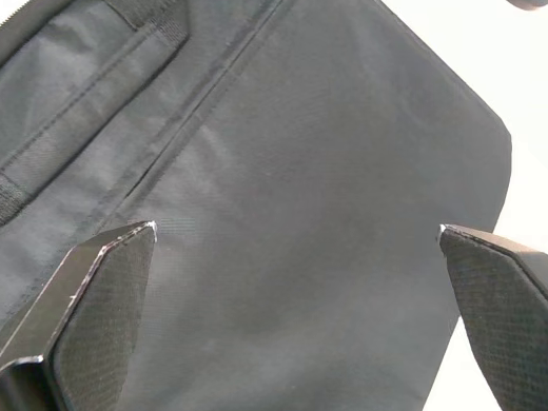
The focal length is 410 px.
Prompt: Depth to the spot at [246, 54], please. Measure in m.
Response: ~0.255 m.

Prompt: What's the camera depth reading for the spot at [318, 301]? Measure in m.
Response: ~0.241 m.

Prompt: Compute the depth of the spot at [1, 69] in camera coordinates. Measure in m.
Response: ~0.198 m.

Prompt: Can you measure the spot at [246, 54] to the spot at [375, 95]? Measure in m.
Response: ~0.098 m.

Prompt: What is the direct line distance between the spot at [251, 334] and the spot at [318, 301]? Measure in m.
Response: ~0.045 m.

Prompt: the depth at the spot at [251, 334]? Measure in m.
Response: ~0.221 m.

